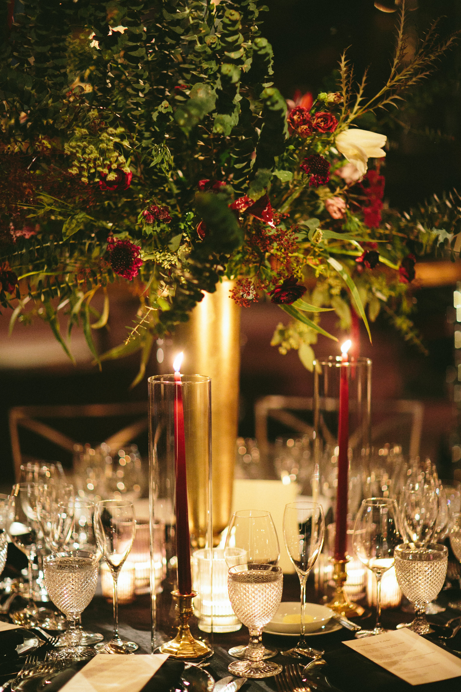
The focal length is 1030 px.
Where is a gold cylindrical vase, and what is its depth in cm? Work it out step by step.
Location: (224, 372)
Endpoints: (218, 285), (224, 528)
Apparent size = sqrt((224 - 218)^2 + (528 - 285)^2) = 243 px
Physical size ≈ 42.1 cm
Depth = focal length * physical size / apparent size = 1030 * 42.1 / 243 = 178.4 cm
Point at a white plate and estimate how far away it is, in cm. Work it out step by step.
Location: (316, 633)
Endpoints: (263, 631), (340, 628)
Apparent size = sqrt((340 - 263)^2 + (631 - 628)^2) = 77 px
Physical size ≈ 11.7 cm
Depth = focal length * physical size / apparent size = 1030 * 11.7 / 77 = 156.5 cm
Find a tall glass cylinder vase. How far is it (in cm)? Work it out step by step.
Location: (175, 499)
Endpoints: (178, 373), (178, 657)
Apparent size = 657 - 373 = 284 px
Physical size ≈ 41.5 cm
Depth = focal length * physical size / apparent size = 1030 * 41.5 / 284 = 150.5 cm
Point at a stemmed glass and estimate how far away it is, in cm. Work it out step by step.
Location: (115, 556)
Endpoints: (115, 499), (116, 653)
Apparent size = sqrt((116 - 115)^2 + (653 - 499)^2) = 154 px
Physical size ≈ 22.7 cm
Depth = focal length * physical size / apparent size = 1030 * 22.7 / 154 = 151.8 cm
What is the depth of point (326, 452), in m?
1.81
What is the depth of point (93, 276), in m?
1.61
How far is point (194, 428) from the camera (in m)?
1.52
